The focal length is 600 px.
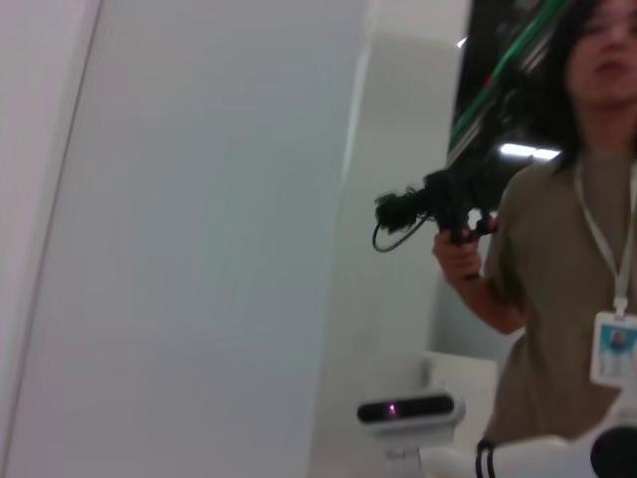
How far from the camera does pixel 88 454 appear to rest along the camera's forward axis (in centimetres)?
79.8

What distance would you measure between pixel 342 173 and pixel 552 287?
435 millimetres

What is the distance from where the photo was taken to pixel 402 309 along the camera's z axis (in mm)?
1776

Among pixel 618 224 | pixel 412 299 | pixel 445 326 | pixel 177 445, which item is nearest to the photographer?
pixel 177 445

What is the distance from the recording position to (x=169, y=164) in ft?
2.79

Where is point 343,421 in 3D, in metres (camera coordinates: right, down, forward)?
(0.091, 0.515, 1.740)

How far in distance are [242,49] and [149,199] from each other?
0.25 metres

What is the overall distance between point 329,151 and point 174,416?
418mm

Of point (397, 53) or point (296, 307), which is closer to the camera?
point (296, 307)

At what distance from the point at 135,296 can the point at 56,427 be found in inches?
7.72

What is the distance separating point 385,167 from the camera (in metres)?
1.87

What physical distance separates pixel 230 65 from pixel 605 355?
70.4 centimetres

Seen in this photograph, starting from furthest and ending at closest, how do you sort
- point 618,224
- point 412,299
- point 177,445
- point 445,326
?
point 445,326 > point 412,299 > point 618,224 > point 177,445

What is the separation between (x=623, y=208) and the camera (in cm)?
96.6

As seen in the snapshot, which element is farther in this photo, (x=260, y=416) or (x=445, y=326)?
(x=445, y=326)

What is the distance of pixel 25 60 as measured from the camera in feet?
2.39

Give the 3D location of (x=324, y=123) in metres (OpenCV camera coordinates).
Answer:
(0.019, -0.168, 0.862)

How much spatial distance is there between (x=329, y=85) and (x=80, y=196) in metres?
0.38

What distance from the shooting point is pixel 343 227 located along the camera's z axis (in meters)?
1.81

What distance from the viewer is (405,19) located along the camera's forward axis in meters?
1.99

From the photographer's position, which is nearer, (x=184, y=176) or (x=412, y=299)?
(x=184, y=176)

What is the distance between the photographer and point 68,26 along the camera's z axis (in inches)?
32.04

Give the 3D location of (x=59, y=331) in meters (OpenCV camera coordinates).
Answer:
(-0.337, 0.119, 0.817)
